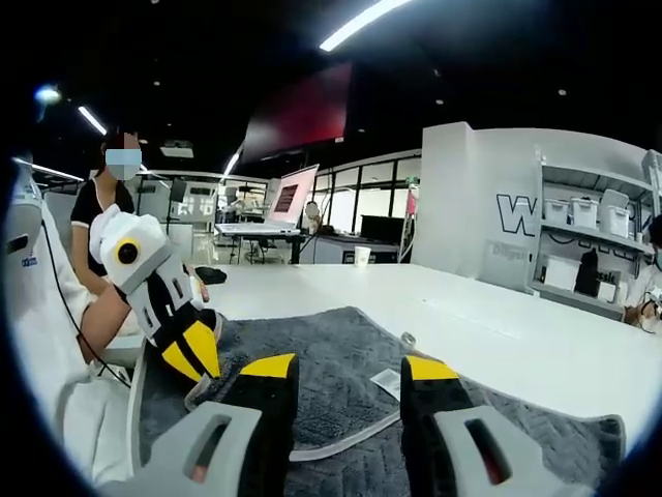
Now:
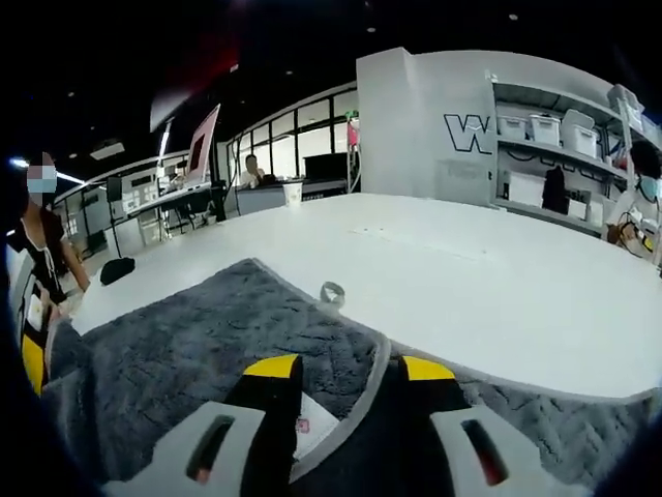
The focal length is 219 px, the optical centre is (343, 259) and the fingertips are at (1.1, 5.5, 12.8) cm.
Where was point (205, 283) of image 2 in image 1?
[319, 316]
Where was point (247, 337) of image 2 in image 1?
[366, 353]
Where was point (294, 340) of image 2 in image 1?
[394, 359]
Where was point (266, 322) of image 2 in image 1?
[375, 348]
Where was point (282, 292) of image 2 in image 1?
[380, 333]
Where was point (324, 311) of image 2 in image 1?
[407, 347]
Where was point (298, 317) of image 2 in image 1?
[394, 348]
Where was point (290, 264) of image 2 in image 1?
[375, 316]
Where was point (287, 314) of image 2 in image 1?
[387, 345]
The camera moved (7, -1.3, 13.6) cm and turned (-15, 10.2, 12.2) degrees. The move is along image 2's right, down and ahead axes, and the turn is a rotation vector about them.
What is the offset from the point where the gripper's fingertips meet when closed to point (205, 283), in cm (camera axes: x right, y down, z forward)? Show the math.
Same point in image 1: (319, 316)
Lens distortion: too large to triangulate
Depth by eye ~ 22.4 cm
Right of the camera ~ -16.6 cm
Down from the camera ~ 2.8 cm
From the fingertips = (right, down, depth) - fingertips = (-16.6, 2.8, 22.4) - (1.1, 5.5, 12.8) = (-17.7, -2.7, 9.6) cm
Would the fingertips close on that exact spot? no
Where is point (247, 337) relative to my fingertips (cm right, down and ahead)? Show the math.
Same point in image 1: (366, 353)
Lens distortion: too large to triangulate
Depth by eye ~ 14.5 cm
Right of the camera ~ -7.1 cm
Down from the camera ~ 5.8 cm
From the fingertips = (right, down, depth) - fingertips = (-7.1, 5.8, 14.5) - (1.1, 5.5, 12.8) = (-8.2, 0.3, 1.7) cm
Would the fingertips close on that exact spot? no
